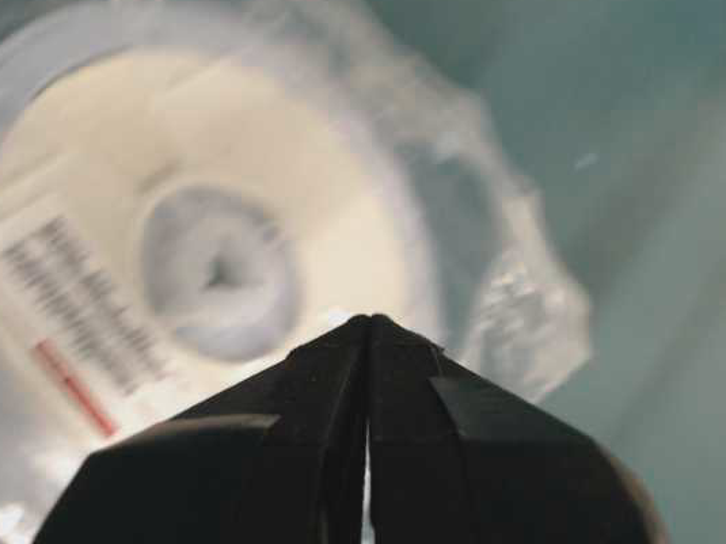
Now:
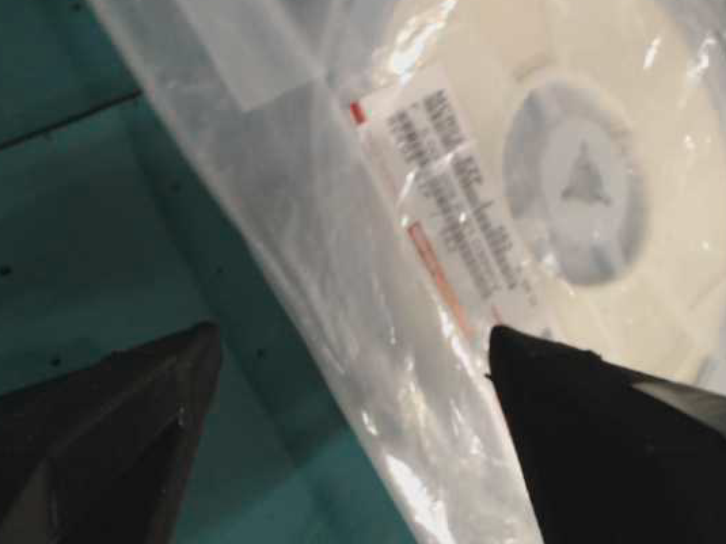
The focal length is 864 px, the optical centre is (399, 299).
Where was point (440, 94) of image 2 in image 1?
[57, 220]
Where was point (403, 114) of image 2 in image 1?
[15, 247]
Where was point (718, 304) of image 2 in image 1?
hidden
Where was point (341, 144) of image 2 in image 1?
out of view
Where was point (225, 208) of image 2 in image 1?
out of view
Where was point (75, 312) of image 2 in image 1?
out of view
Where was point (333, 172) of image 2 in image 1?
out of view
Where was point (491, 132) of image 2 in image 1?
[119, 243]
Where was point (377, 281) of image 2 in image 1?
[7, 402]
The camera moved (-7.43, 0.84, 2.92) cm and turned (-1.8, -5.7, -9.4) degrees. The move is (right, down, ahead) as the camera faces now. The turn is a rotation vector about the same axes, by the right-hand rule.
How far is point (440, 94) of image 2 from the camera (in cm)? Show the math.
Match in image 1: (57, 220)
Lens distortion: small
Without the rotation = (57, 220) rotated by (1.8, 5.7, 9.4) degrees = (170, 149)
Disparity in x = 170 - 440 = -270 px
Pixels from centre = 170 - 399 = -229 px
Depth = (focal length * move right - pixels from centre * move ahead) / disparity = (864 * (-7.43) - (-229) * 2.92) / (-270) = (-6419.52 - (-668.68)) / (-270) = -5750.84 / (-270) = 21.3 cm
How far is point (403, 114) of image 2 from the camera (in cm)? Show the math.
Match in image 1: (15, 247)
Lens distortion: small
Without the rotation = (15, 247) rotated by (1.8, 5.7, 9.4) degrees = (128, 169)
Disparity in x = 128 - 403 = -275 px
Pixels from centre = 128 - 399 = -271 px
Depth = (focal length * move right - pixels from centre * move ahead) / disparity = (864 * (-7.43) - (-271) * 2.92) / (-275) = (-6419.52 - (-791.32)) / (-275) = -5628.2 / (-275) = 20.5 cm
